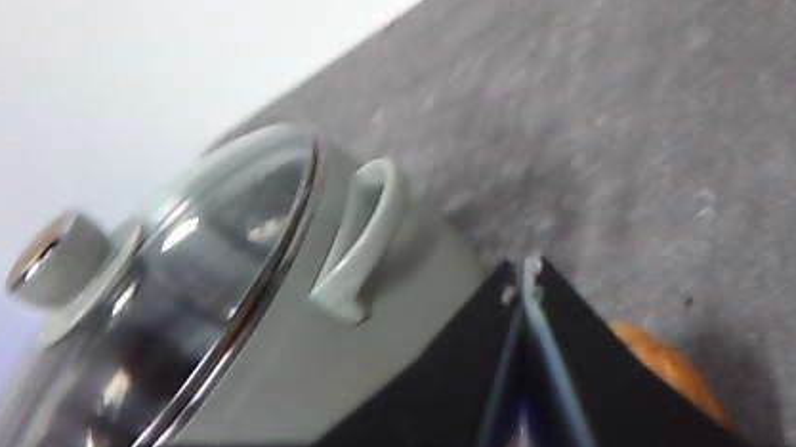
Prompt: How far do I shift left or right to line up with the knob at (x=65, y=253)? [cm] Answer in JSON. Count right as positive.
Response: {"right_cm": -19.9}

Prompt: What's the depth to the knob at (x=65, y=253)? [cm] Answer in JSON.
Response: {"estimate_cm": 37.6}

